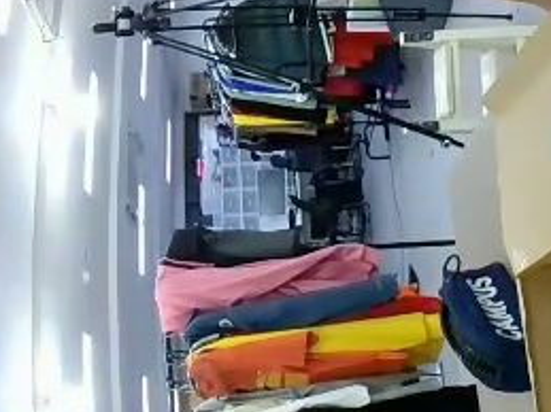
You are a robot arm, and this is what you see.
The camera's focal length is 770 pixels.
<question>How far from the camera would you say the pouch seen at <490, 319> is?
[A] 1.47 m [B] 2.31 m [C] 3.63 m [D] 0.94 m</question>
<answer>[D]</answer>
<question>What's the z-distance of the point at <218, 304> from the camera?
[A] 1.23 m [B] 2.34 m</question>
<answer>[B]</answer>
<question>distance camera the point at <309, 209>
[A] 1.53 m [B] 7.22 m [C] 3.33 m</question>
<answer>[B]</answer>
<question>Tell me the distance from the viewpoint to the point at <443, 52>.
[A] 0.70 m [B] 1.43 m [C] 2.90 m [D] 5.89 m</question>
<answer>[C]</answer>
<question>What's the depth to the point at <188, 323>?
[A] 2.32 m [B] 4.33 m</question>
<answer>[A]</answer>
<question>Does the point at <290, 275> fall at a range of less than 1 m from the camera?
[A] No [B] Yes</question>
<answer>[A]</answer>
